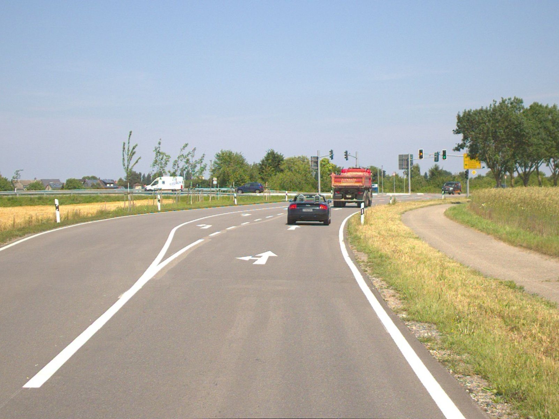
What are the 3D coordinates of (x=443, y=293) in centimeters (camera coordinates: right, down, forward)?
(228, 116, 1661)

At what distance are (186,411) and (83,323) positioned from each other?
17.3 ft

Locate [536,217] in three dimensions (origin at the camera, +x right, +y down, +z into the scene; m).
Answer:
(9.76, 0.31, 45.34)

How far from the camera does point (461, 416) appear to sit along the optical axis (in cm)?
802

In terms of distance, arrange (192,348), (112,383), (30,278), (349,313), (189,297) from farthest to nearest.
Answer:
(30,278) > (189,297) > (349,313) > (192,348) > (112,383)

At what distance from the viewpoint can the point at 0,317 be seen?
13515mm

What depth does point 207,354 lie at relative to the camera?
35.3 ft

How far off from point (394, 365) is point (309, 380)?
43.2 inches

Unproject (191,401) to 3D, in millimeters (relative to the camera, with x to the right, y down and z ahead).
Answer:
(-619, 1341, 8400)

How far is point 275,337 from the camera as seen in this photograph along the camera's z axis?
1219 centimetres

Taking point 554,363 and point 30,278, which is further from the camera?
point 30,278

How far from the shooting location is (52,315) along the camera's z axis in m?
13.8

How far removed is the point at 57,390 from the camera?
8.86m

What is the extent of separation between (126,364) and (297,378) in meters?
1.60

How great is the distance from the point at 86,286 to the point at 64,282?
52 cm

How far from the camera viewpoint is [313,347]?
37.2ft

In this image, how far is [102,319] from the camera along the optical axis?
13.5 m

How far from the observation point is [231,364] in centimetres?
1020

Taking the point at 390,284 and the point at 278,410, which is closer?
the point at 278,410

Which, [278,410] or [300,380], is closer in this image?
[278,410]

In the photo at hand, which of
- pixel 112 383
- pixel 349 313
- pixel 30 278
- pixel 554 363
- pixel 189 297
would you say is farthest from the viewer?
pixel 30 278

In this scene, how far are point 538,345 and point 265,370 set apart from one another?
9.42ft

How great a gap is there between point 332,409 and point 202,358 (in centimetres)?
258
